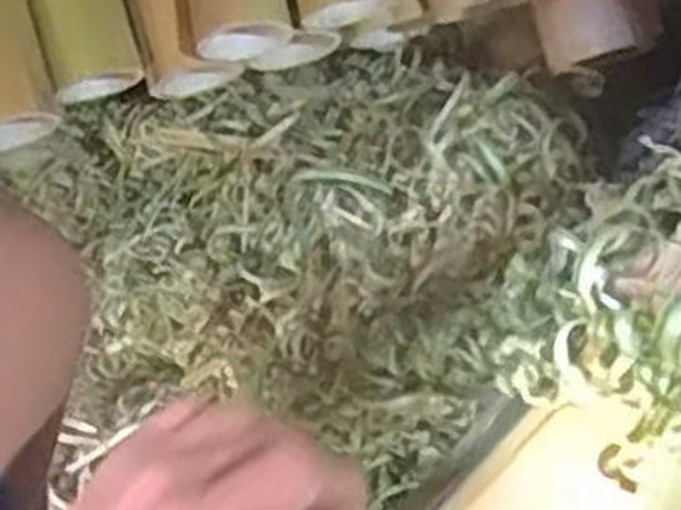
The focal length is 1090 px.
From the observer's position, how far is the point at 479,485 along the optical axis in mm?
413

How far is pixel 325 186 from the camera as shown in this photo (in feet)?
2.60

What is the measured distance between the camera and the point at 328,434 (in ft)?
2.55

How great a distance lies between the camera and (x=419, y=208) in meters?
0.77

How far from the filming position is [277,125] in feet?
2.78

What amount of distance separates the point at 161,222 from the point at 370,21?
0.22 meters

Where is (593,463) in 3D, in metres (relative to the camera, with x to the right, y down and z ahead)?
(0.084, 0.071, 0.411)

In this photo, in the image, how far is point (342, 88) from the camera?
86.4 centimetres

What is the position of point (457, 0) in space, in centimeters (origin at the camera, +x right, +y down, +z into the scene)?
(7.7, -17.4, 75.6)

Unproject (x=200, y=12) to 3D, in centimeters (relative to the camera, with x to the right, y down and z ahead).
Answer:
(-10.0, -17.3, 76.3)

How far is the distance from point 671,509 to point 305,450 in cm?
13.1

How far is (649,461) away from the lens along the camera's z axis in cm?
41.0

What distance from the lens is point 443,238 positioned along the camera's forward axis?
76.5cm

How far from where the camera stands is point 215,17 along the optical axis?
76.5cm
